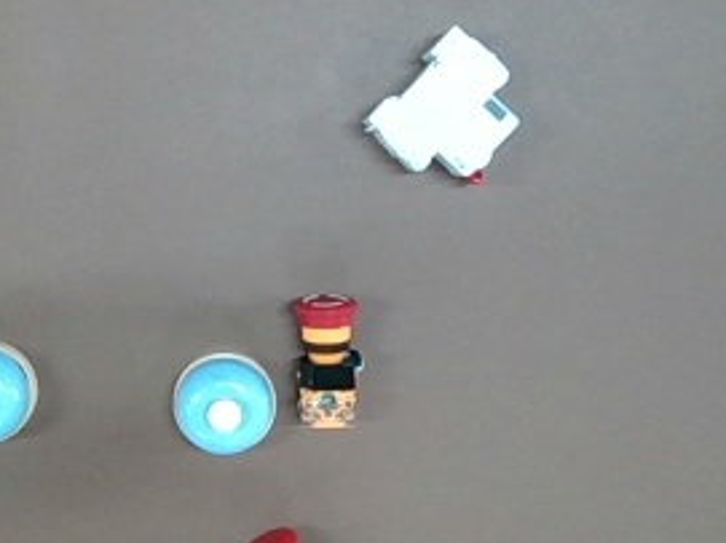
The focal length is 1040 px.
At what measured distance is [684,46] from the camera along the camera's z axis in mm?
652

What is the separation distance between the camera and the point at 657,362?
0.673m

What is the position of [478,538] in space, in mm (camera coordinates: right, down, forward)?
(71, 170, 674)

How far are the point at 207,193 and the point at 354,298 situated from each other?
112 millimetres

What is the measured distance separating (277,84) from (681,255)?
0.269 metres

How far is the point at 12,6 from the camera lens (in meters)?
0.605

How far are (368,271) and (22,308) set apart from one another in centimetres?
21.6

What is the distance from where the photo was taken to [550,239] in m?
0.657

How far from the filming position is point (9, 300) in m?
0.624

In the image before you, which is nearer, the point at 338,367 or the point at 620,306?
the point at 338,367

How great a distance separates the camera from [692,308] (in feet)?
2.203

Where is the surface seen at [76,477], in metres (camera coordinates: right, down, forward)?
(-0.182, 0.132, 0.642)

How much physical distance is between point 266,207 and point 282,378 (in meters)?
0.108

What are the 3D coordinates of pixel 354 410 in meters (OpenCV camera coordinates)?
(-0.006, 0.087, 0.656)

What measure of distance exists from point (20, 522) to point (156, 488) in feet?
0.300

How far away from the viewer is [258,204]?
25.01 inches

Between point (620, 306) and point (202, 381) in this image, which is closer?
point (202, 381)

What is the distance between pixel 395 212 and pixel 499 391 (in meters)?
0.130

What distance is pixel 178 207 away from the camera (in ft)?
2.067

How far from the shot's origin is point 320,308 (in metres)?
0.616
